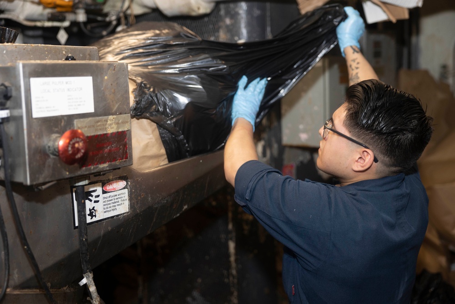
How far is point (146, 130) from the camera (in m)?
1.03
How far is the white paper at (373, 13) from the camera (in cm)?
148.7
